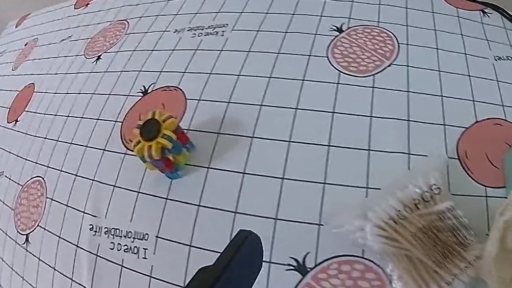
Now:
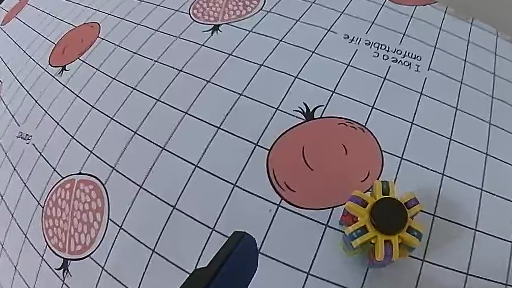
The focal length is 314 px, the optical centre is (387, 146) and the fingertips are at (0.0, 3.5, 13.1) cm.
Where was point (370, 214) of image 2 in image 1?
[140, 132]
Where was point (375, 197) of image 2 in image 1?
[147, 121]
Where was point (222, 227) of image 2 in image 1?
[98, 177]
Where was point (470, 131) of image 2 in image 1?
[258, 64]
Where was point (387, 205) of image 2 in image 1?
[149, 123]
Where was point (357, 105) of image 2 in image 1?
[175, 74]
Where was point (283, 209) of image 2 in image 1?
[127, 155]
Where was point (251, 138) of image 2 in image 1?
[113, 118]
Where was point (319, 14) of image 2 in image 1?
[161, 21]
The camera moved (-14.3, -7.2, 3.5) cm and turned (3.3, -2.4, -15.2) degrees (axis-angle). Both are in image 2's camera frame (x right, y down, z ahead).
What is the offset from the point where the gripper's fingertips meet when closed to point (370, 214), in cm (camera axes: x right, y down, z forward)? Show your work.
Match in image 1: (140, 132)
Lens distortion: too large to triangulate
Estimated depth ≈ 13.4 cm
Right of the camera = (x − centre x) × depth / focal length = (370 − 387) × 13.4 / 314 = -0.7 cm
Down from the camera = (y − centre y) × depth / focal length = (214 − 146) × 13.4 / 314 = 2.9 cm
Offset = (right, down, depth) − fingertips = (-0.7, 2.9, 13.4) − (0.0, 3.5, 13.1) = (-0.7, -0.6, 0.3) cm
Would the fingertips close on that exact spot? yes
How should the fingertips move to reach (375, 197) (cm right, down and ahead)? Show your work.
Match in image 1: (147, 121)
Lens distortion: too large to triangulate
Estimated depth ≈ 14.2 cm
Right of the camera = (x − centre x) × depth / focal length = (375 − 387) × 14.2 / 314 = -0.5 cm
Down from the camera = (y − centre y) × depth / focal length = (197 − 146) × 14.2 / 314 = 2.3 cm
Offset = (right, down, depth) − fingertips = (-0.5, 2.3, 14.2) − (0.0, 3.5, 13.1) = (-0.5, -1.2, 1.1) cm
Would the fingertips close on that exact spot? maybe
